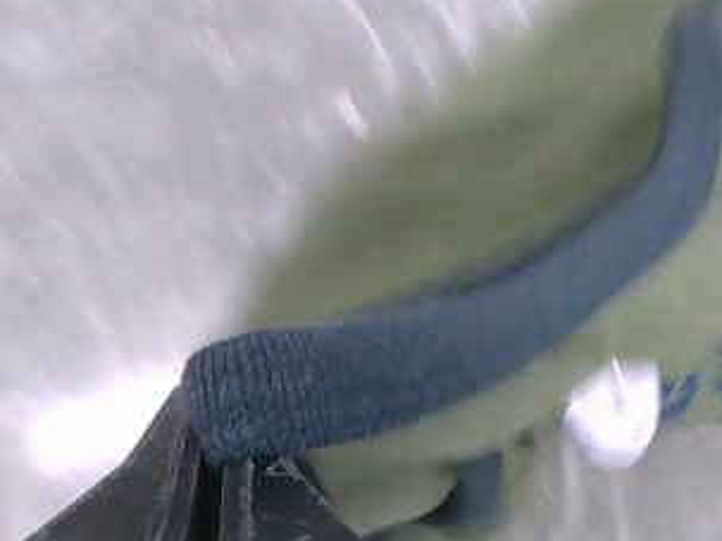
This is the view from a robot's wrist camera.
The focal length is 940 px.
Any idea how far the surface at (656, 337) is from the surface at (313, 203)? Answer: 179 millimetres
distance camera the surface at (656, 337) Answer: 294 millimetres
camera to the surface at (313, 203) distance pls Answer: 425 millimetres
Checking: how far is the surface at (1, 244) from my camera right now? Answer: 407 millimetres
Is the surface at (27, 158) nearer the camera than the surface at (113, 484), or is it the reverse? Answer: The surface at (113, 484)
